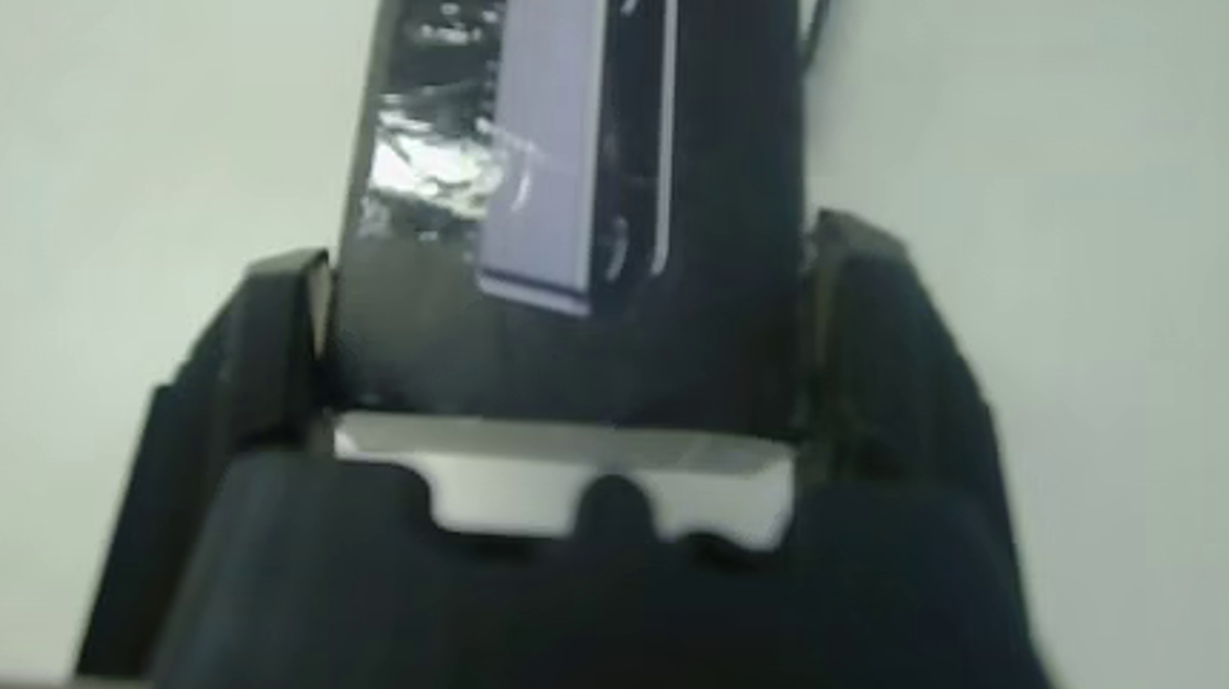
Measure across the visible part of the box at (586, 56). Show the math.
Actual span ≈ 5.4 cm
Endpoints: (376, 43), (798, 70)
Span in pixels = √((798 - 376)² + (70 - 43)²) = 423 px
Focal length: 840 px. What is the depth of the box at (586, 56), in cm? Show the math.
Depth = focal length × actual span / span in pixels = 840 × 5.4 / 423 = 10.7 cm
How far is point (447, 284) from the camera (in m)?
0.098
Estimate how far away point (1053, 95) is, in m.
0.225
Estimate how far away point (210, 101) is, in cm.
21.7
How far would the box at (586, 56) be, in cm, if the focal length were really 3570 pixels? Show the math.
Depth = focal length × actual span / span in pixels = 3570 × 5.4 / 423 = 45.6 cm
